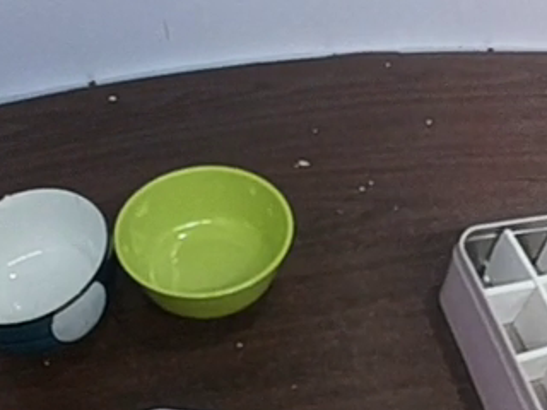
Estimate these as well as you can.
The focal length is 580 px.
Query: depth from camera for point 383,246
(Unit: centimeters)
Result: About 41.7 cm from the camera.
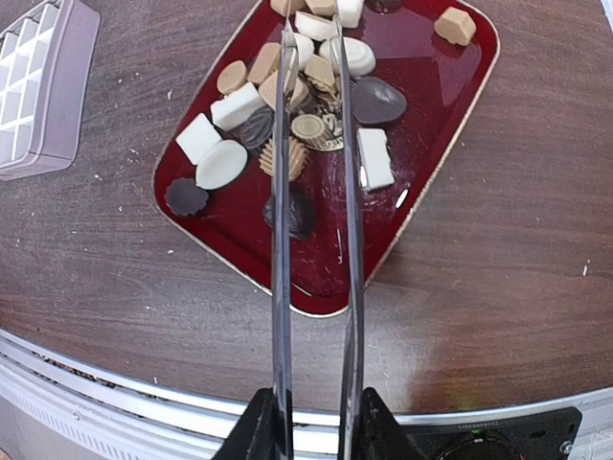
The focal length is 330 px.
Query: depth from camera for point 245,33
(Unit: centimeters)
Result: About 20.3 cm from the camera.
